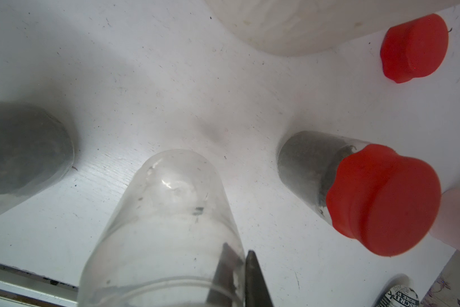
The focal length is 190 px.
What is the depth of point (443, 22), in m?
0.220
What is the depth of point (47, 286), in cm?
20.4
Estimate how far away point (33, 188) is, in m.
0.135
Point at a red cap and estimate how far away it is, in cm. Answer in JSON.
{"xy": [384, 194], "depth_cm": 11.2}
